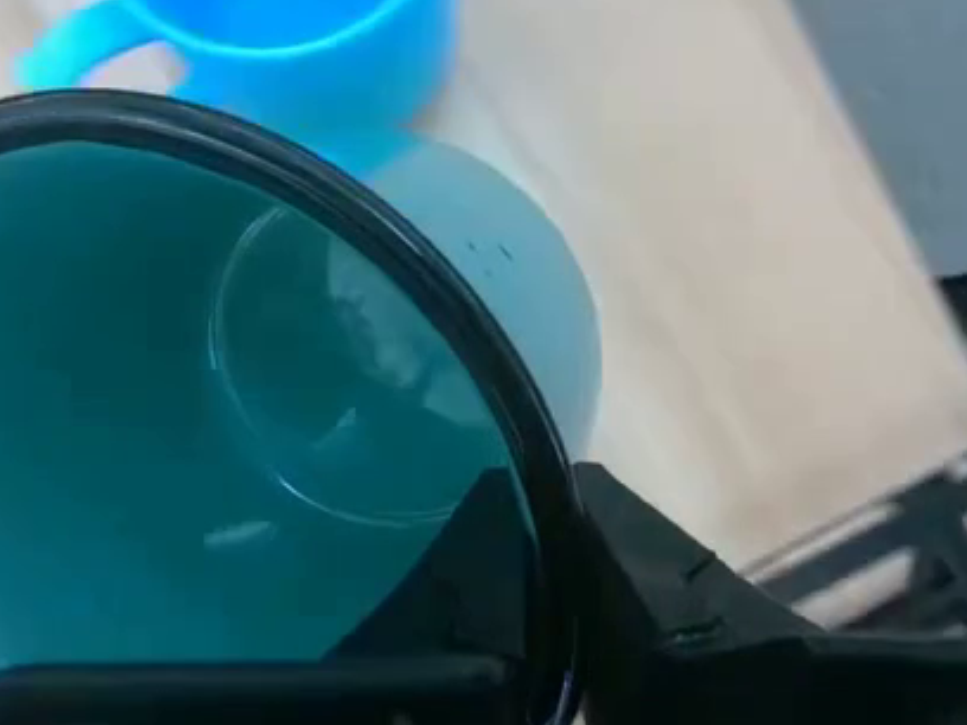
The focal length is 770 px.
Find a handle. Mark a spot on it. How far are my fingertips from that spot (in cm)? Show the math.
Where the fingertips would meet: pixel (527, 496), depth ≈ 10.9 cm
Handle: pixel (100, 31), depth ≈ 17.9 cm
Ahead = object depth - fingertip depth = 17.9 - 10.9 = 7.0 cm
Right of the fingertips ≈ -9.3 cm
Down from the fingertips ≈ -9.6 cm
Distance = sqrt(ahead^2 + right^2 + down^2) = sqrt(7.0^2 + (-9.3)^2 + (-9.6)^2) = 15.1 cm
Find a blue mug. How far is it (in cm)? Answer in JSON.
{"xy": [299, 17], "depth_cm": 26.4}
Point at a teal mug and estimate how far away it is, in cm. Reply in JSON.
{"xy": [190, 344], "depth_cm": 17.1}
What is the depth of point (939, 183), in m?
1.189
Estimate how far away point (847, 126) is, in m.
0.260
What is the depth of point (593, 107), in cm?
26.0
